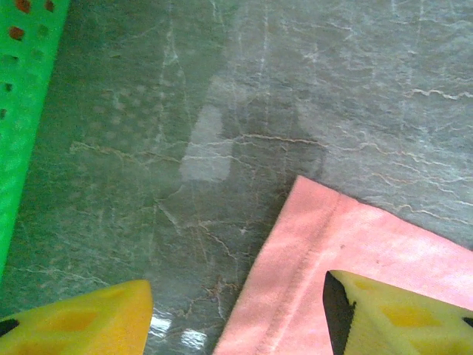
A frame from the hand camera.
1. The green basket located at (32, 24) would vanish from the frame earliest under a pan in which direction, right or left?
Right.
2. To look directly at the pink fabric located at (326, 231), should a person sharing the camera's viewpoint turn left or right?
Right.
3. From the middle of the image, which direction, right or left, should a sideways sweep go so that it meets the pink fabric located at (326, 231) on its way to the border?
Right.
